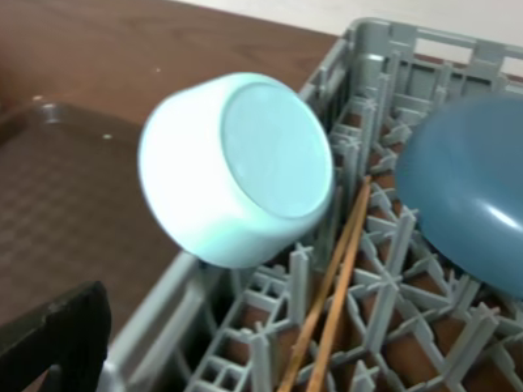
the chopstick at (357, 213) camera distance	36 cm
straight-line distance the chopstick at (357, 213) to the white bowl at (236, 158)	17 cm
width (the white bowl at (236, 158))	11 cm
